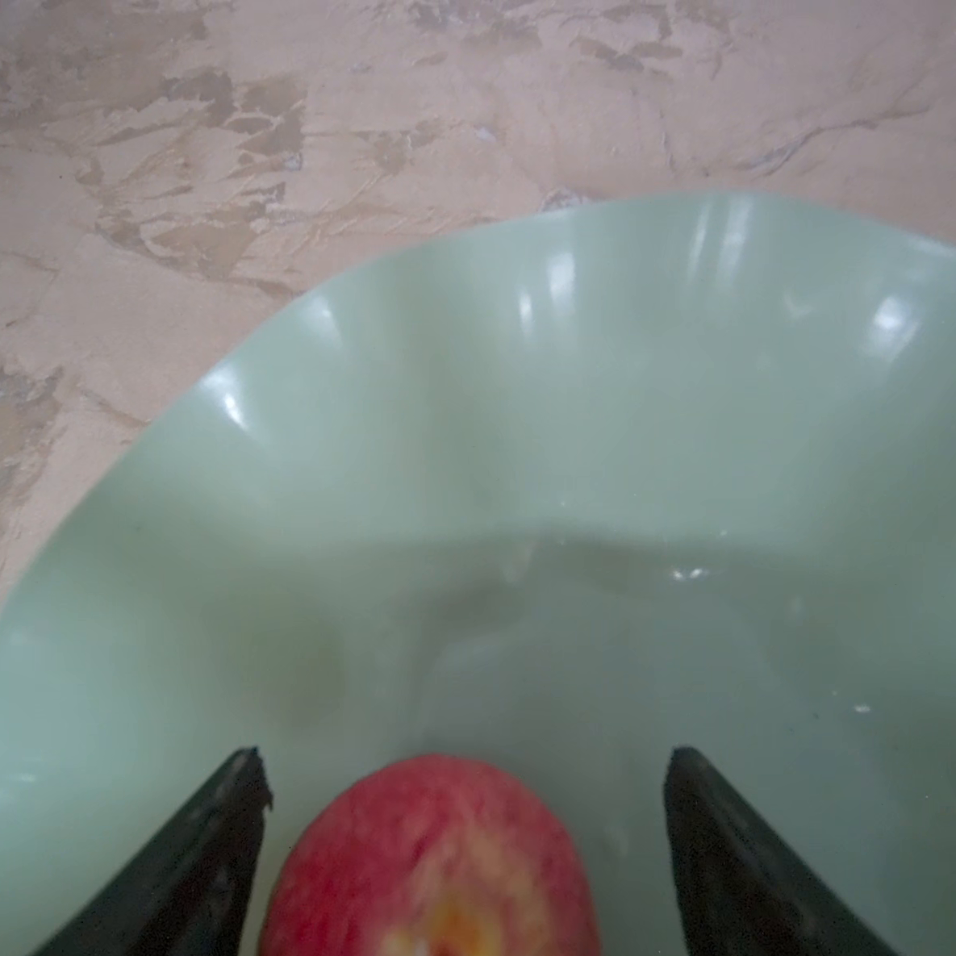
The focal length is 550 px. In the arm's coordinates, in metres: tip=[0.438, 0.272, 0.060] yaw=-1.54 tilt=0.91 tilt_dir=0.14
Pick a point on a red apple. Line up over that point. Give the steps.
Red apple: pixel (427, 864)
Spot straight below the gripper: (459, 788)
Offset right in the picture ~ -0.003 m
Offset up in the picture ~ -0.009 m
Picture right, in the arm's axes = (cos(yaw), sin(yaw)) = (cos(-1.54), sin(-1.54)) = (0.031, -1.000)
Picture up, in the arm's axes = (-sin(yaw), cos(yaw)) = (1.000, 0.031)
Move = offset right * picture right + offset up * picture up = -0.003 * (0.031, -1.000) + (-0.009) * (1.000, 0.031) = (-0.009, 0.003) m
New position = tip + move = (0.438, 0.272) + (-0.009, 0.003) = (0.429, 0.275) m
Length of the move = sqrt((-0.009)**2 + 0.003**2) = 0.009 m
Lined up to begin with (within 0.02 m)? 0.009 < 0.02, so yes
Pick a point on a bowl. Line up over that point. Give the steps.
Bowl: pixel (621, 377)
Spot straight below the gripper: (459, 788)
Offset right in the picture ~ 0.035 m
Offset up in the picture ~ 0.069 m
Picture right, in the arm's axes = (cos(yaw), sin(yaw)) = (cos(-1.54), sin(-1.54)) = (0.031, -1.000)
Picture up, in the arm's axes = (-sin(yaw), cos(yaw)) = (1.000, 0.031)
Move = offset right * picture right + offset up * picture up = 0.035 * (0.031, -1.000) + 0.069 * (1.000, 0.031) = (0.070, -0.033) m
New position = tip + move = (0.438, 0.272) + (0.070, -0.033) = (0.508, 0.239) m
Length of the move = sqrt(0.070**2 + (-0.033)**2) = 0.077 m
Lined up to begin with (within 0.02 m)? 0.077 >= 0.02, so no
